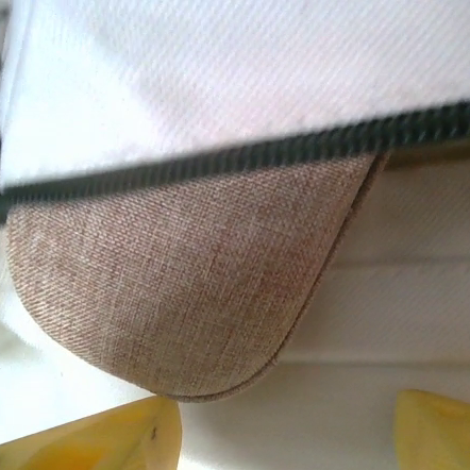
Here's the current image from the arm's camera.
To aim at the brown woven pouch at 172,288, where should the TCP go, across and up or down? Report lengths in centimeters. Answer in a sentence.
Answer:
Slide 2.1 cm to the left and 3.4 cm up.
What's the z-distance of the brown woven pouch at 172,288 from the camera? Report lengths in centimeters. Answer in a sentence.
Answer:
I'd estimate 7.5 cm.
